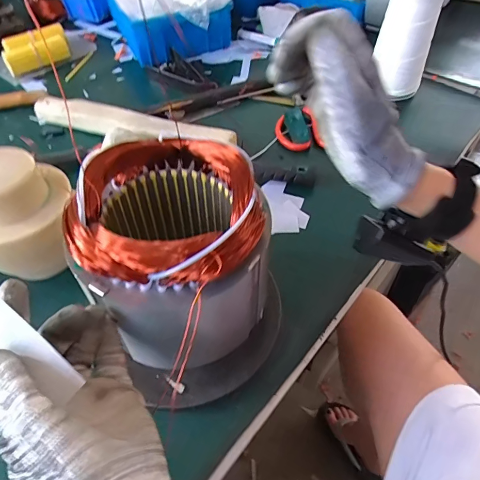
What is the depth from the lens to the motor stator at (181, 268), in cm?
33.6
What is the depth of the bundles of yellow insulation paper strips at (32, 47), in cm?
73.7
